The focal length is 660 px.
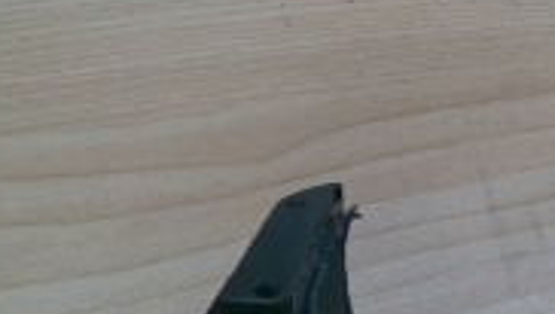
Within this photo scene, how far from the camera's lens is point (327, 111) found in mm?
185

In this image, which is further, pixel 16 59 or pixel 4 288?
pixel 16 59

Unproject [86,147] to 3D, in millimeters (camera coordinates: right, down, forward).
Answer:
(-48, -2, 188)

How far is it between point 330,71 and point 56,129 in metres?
0.07

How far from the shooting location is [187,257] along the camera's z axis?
0.542 feet

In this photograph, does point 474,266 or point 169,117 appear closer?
point 474,266

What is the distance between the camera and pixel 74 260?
169 mm

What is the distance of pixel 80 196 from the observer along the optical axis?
179 mm

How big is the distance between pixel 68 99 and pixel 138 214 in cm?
4.5

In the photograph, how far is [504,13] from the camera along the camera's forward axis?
0.649 ft

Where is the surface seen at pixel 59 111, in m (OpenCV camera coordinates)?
(-0.057, -0.012, 0.196)

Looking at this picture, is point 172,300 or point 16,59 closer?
point 172,300

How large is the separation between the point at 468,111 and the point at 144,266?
0.09 m

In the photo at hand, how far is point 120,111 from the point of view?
0.19m

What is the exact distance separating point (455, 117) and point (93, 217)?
97 mm

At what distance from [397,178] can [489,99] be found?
37 mm

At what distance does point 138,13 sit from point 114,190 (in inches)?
2.48

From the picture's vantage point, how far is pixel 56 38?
0.21 metres

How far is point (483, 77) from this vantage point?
0.608 feet

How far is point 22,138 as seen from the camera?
7.56 inches

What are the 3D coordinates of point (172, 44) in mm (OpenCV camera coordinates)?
(-29, -33, 206)
